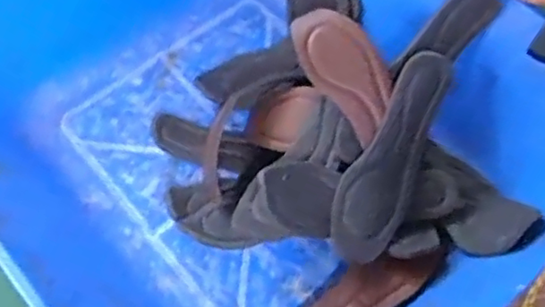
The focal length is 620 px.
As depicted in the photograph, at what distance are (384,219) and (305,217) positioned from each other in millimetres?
78

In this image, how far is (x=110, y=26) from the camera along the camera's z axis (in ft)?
2.39

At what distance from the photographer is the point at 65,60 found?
70.8 cm

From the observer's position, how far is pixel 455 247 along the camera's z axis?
61.9 cm

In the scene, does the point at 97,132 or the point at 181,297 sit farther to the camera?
the point at 97,132

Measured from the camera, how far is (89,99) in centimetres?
73.3

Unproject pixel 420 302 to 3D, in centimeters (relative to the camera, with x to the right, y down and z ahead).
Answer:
(14.1, 14.3, 59.1)

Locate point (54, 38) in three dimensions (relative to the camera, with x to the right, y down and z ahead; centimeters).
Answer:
(-24.2, -12.8, 69.1)

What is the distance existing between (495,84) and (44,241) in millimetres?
470

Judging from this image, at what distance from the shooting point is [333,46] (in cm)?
64.0

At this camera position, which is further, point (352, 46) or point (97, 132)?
point (97, 132)

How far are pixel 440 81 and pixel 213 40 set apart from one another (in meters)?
0.29

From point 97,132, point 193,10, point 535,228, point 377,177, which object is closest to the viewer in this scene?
point 535,228

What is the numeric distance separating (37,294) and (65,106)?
0.31 meters

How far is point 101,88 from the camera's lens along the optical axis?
2.429ft

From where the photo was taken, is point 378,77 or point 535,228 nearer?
point 535,228

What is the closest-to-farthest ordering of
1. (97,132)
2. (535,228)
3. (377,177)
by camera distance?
1. (535,228)
2. (377,177)
3. (97,132)

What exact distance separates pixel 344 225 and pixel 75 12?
0.38 m

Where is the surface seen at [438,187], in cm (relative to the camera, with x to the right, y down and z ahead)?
(17.1, 3.5, 64.0)

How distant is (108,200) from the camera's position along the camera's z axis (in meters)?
0.67

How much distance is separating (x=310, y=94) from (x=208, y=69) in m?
0.14

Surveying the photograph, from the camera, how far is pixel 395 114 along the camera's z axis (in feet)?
2.03

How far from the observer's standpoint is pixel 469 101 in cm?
67.3
